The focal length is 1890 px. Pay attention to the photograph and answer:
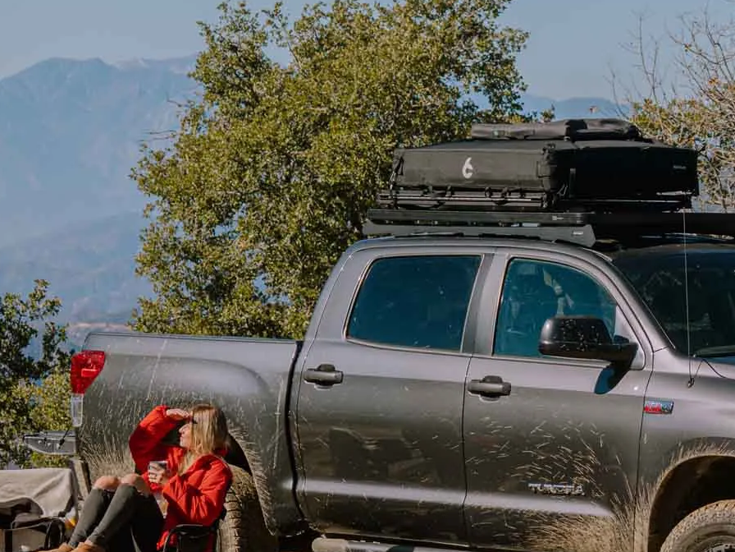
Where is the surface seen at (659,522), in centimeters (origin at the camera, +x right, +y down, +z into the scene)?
(131, 111, 849)

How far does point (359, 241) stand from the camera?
32.2ft

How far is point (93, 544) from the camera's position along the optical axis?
9218 millimetres

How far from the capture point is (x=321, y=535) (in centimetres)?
975

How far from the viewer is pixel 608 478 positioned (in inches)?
338

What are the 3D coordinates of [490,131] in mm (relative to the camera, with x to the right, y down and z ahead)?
(646, -763, 9927)

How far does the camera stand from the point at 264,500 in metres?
9.80

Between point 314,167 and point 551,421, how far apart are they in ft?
81.5

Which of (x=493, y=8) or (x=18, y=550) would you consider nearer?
(x=18, y=550)

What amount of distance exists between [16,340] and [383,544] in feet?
90.3

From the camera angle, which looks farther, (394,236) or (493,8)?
(493,8)

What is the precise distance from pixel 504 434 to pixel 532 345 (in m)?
0.44

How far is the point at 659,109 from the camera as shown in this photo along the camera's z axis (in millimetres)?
23096

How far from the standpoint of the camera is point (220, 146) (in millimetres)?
34687

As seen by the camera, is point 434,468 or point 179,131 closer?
point 434,468

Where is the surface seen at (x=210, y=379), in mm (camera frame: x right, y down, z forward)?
(-823, 542, 10086)

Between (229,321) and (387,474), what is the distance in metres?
24.0

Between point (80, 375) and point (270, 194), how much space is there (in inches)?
933

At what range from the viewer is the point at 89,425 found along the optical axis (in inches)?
416

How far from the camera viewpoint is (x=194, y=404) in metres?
10.1

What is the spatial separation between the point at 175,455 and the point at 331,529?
0.88 metres
